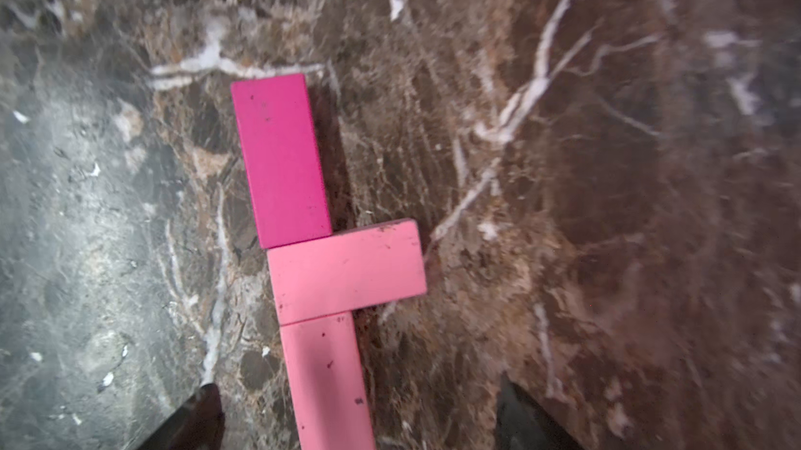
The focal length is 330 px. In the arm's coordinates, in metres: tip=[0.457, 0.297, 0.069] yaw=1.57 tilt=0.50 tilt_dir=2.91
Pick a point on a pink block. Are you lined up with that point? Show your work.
Pink block: pixel (329, 397)
Spot straight below the gripper: (347, 349)
Gap right in the picture ≈ -0.008 m
Gap up in the picture ≈ -0.018 m
Picture right, in the arm's axes = (cos(yaw), sin(yaw)) = (cos(1.57), sin(1.57)) = (0.001, 1.000)
Picture up, in the arm's axes = (-sin(yaw), cos(yaw)) = (-1.000, 0.001)
Move = gap right · picture right + gap up · picture up = -0.008 · (0.001, 1.000) + (-0.018) · (-1.000, 0.001) = (0.018, -0.008) m
Goal = tip + move = (0.457, 0.297) + (0.018, -0.008) = (0.475, 0.289) m
Length of the move = √(0.018² + (-0.008)²) = 0.01970 m
Lined up (within 0.02 m)? 0.01970 < 0.02, so yes
